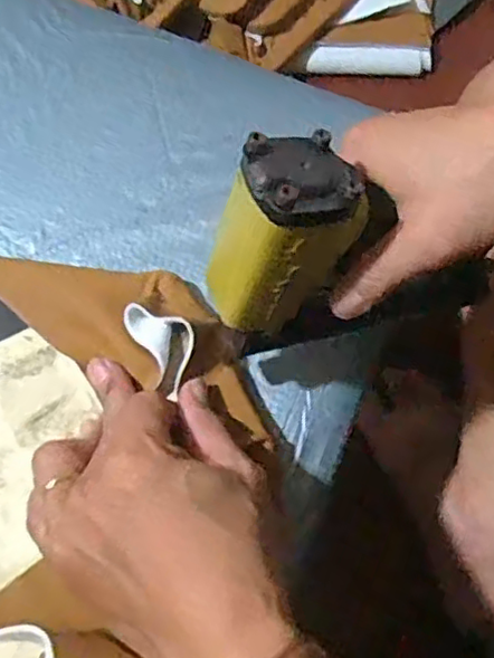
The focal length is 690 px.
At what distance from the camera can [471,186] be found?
11.32 inches

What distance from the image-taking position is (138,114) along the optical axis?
0.488 m

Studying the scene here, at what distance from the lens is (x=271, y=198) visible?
0.268 meters

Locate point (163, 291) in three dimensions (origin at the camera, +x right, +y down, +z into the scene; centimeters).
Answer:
(-4.9, -2.4, 42.2)

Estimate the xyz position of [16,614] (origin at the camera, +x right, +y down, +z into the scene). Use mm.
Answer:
(-102, 126, 350)

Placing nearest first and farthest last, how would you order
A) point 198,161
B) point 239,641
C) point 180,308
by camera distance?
1. point 239,641
2. point 180,308
3. point 198,161

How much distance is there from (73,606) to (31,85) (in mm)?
340

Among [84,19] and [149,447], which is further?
[84,19]

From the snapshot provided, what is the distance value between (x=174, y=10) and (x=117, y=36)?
0.235 metres

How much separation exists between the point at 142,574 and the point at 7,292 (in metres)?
0.191

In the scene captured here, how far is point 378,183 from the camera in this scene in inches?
12.35

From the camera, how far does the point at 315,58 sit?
0.783 meters

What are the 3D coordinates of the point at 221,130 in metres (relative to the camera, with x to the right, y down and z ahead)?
(-0.018, -0.141, 0.478)

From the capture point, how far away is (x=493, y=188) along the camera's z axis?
0.285 metres

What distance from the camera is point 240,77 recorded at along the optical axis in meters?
0.500

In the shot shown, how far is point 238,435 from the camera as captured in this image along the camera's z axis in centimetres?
39.6

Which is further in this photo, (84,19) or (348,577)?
(348,577)

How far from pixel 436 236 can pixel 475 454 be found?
0.323 meters

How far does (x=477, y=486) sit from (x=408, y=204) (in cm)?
33.7

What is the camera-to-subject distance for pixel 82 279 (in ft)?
1.402

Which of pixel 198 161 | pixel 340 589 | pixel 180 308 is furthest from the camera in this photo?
pixel 340 589

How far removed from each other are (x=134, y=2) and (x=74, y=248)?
1.243 ft

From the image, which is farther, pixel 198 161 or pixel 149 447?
pixel 198 161
